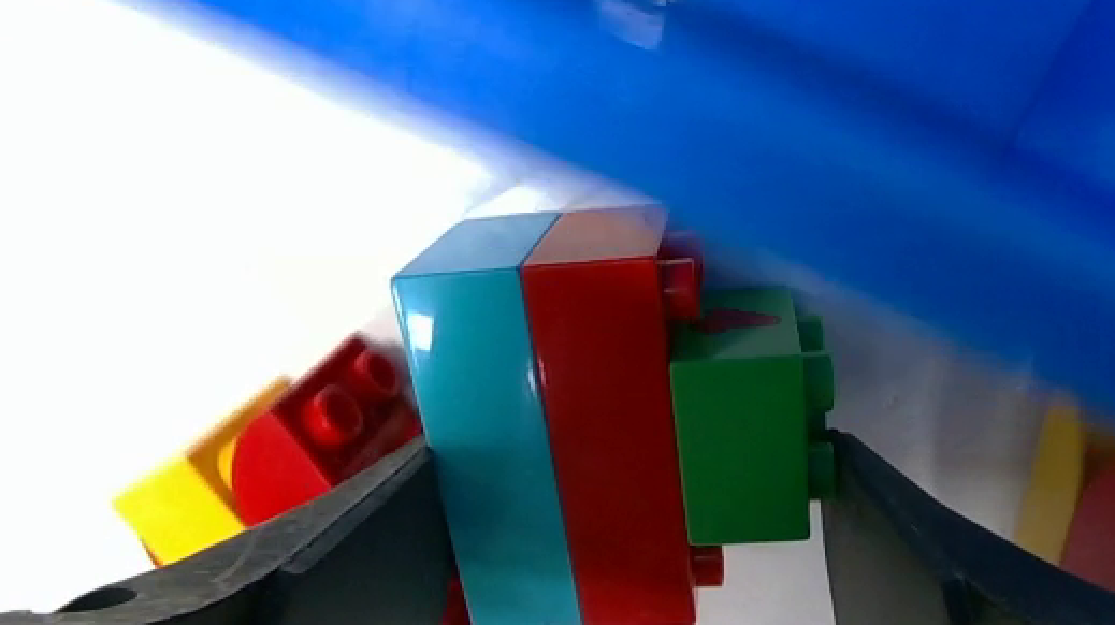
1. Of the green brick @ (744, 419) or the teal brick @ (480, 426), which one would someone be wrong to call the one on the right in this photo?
the teal brick
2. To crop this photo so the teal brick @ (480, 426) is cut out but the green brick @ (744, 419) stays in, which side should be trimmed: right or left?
left
